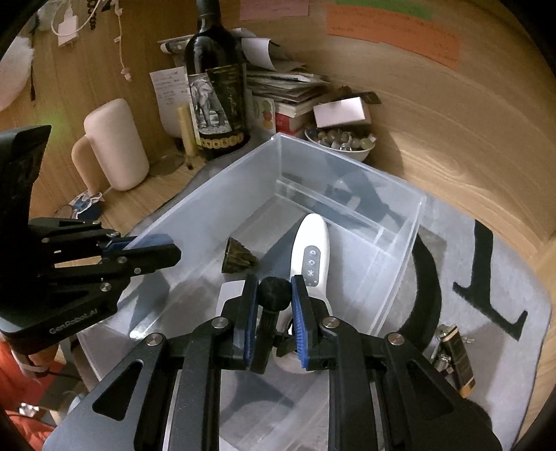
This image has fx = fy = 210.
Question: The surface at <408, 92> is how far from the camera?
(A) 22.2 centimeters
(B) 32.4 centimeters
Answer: A

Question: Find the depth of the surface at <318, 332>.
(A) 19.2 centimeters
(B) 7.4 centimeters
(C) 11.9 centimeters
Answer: B

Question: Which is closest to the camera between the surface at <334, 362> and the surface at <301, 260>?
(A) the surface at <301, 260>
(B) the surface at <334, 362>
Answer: B

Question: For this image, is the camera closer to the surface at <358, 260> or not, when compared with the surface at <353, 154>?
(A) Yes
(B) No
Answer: A

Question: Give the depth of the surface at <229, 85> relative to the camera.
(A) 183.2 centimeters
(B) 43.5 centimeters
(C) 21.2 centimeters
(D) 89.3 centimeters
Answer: C

